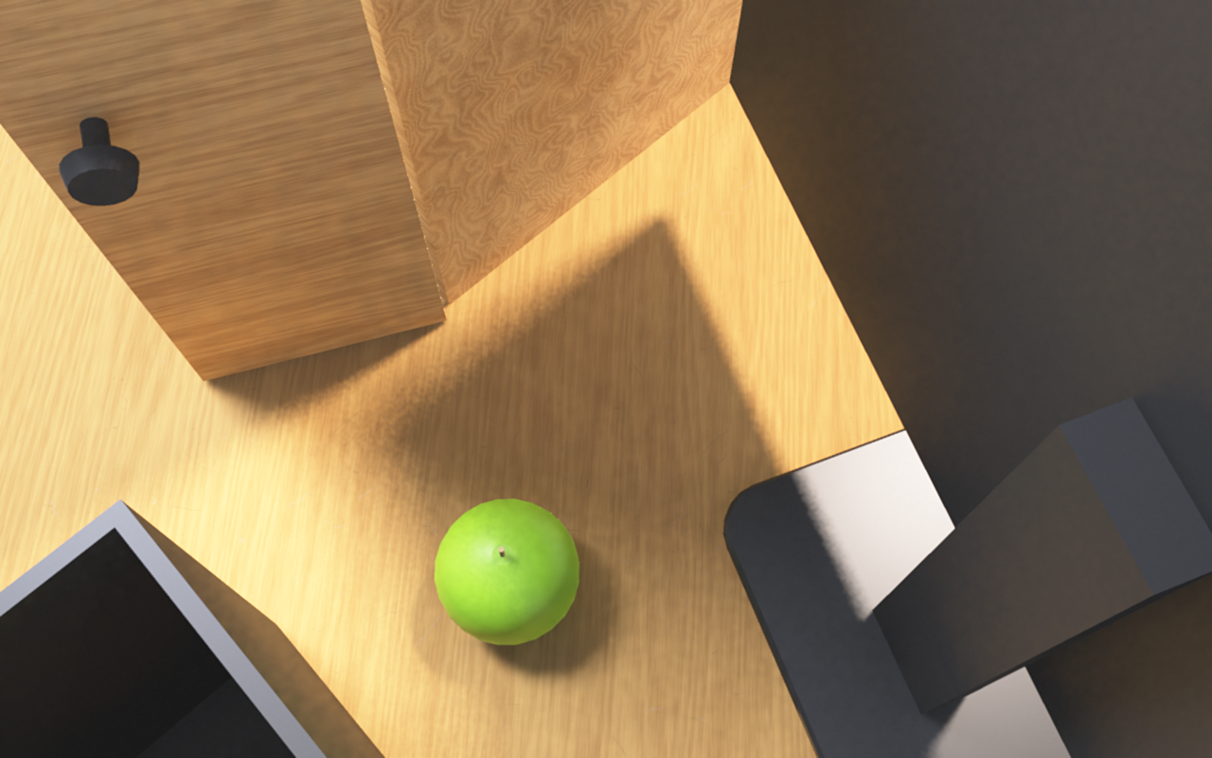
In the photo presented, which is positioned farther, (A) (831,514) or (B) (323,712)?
(A) (831,514)

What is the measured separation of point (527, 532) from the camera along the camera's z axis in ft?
1.89

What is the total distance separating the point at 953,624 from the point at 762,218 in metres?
0.29

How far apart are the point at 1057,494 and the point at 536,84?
31.9cm

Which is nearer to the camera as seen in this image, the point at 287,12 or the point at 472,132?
the point at 287,12

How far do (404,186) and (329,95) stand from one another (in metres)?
0.08

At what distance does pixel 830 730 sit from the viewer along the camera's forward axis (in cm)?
59.3

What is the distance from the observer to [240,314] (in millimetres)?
613

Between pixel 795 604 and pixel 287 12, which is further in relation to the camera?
pixel 795 604

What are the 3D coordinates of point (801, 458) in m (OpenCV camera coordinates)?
(0.105, 0.043, 0.657)

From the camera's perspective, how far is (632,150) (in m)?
0.72

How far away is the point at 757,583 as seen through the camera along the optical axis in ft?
2.04

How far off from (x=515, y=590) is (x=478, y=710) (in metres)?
0.08

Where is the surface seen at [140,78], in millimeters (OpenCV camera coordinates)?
(-168, -108, 440)

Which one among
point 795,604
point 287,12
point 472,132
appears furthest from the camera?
point 795,604

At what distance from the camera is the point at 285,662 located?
0.50 metres

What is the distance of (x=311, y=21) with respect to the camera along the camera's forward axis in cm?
43.8

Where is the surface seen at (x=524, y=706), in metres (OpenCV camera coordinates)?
(-0.041, 0.163, 0.606)

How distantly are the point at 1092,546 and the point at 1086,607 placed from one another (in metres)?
0.03

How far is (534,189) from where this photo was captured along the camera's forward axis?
0.66 m

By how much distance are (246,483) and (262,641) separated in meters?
0.18

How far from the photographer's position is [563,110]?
621 mm

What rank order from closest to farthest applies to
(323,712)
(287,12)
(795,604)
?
(287,12), (323,712), (795,604)
